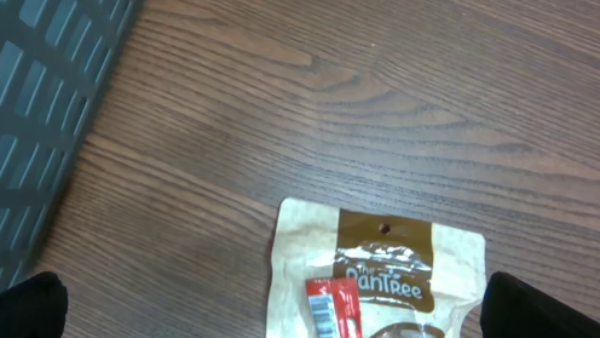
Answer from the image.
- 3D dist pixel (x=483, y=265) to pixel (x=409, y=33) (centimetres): 19.1
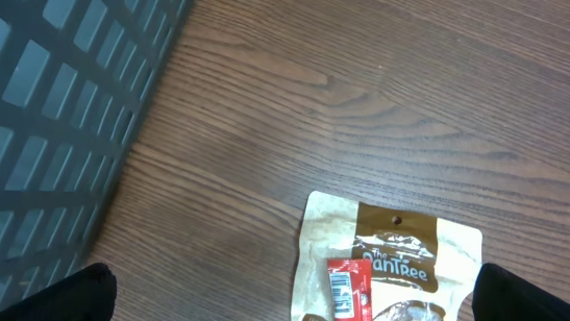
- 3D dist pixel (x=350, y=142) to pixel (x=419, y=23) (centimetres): 13.4
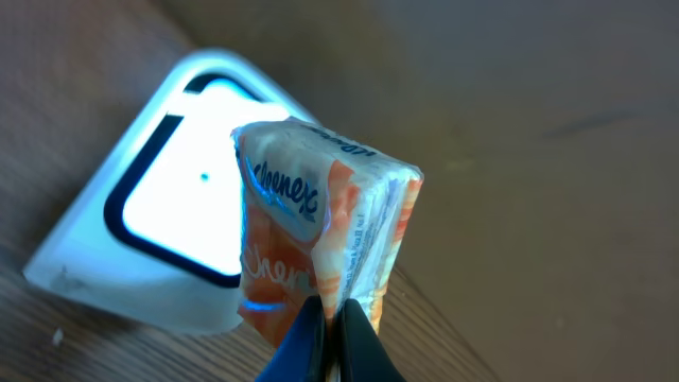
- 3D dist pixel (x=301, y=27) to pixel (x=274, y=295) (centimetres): 16.1
